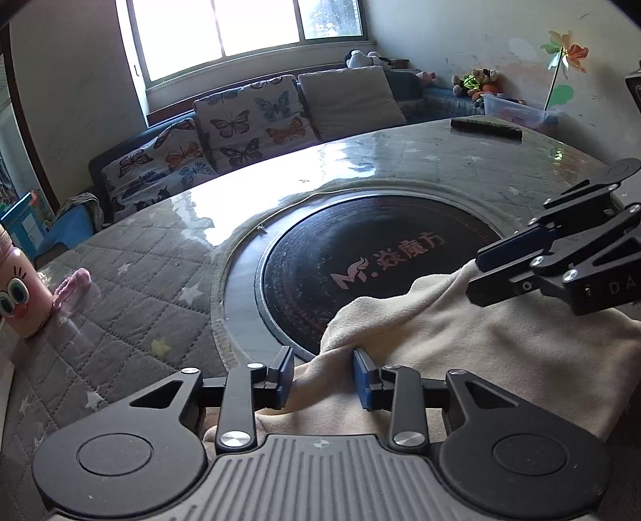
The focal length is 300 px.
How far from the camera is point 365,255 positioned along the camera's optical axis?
0.863 ft

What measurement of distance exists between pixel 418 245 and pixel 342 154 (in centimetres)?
26.8

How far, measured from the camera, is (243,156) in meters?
1.49

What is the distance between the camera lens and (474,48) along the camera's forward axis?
4.395ft

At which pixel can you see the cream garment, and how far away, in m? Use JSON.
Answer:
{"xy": [461, 353], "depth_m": 0.142}

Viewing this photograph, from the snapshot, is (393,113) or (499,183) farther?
(393,113)

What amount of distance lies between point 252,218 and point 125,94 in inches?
68.84

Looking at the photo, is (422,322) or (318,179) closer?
(422,322)

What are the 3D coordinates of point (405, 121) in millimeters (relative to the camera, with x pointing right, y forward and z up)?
(535, 1699, 1043)

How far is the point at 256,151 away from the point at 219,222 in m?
1.34

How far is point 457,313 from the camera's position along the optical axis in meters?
0.16

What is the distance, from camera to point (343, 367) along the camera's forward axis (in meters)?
0.15

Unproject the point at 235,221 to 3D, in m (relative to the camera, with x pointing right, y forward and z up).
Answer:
(-0.104, 0.339, 0.071)

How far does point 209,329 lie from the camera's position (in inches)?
8.60

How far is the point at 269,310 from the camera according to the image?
0.753 ft

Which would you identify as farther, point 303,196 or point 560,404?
point 303,196

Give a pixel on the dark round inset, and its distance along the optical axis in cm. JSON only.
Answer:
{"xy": [361, 248], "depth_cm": 27.1}

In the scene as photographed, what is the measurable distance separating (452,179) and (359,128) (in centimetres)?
151.3

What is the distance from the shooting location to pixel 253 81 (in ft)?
6.03
